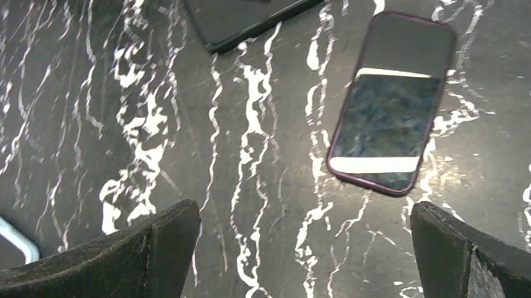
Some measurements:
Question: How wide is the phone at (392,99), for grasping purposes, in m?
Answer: 0.073

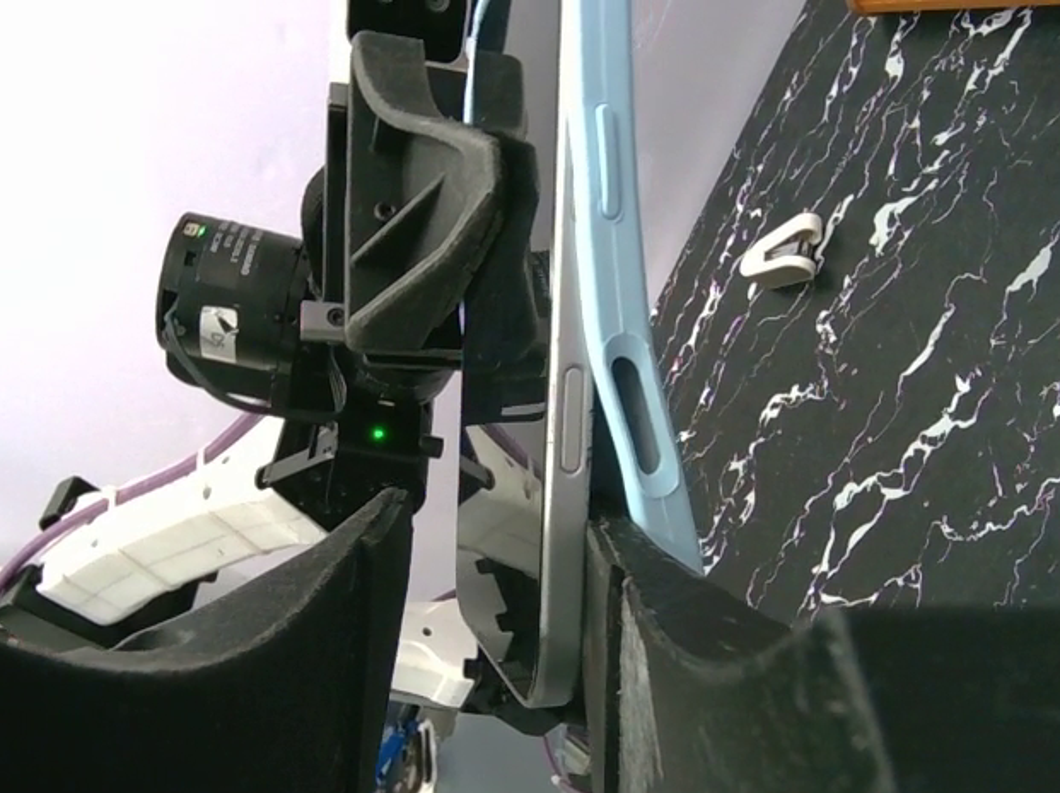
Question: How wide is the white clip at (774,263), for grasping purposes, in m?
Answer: 0.056

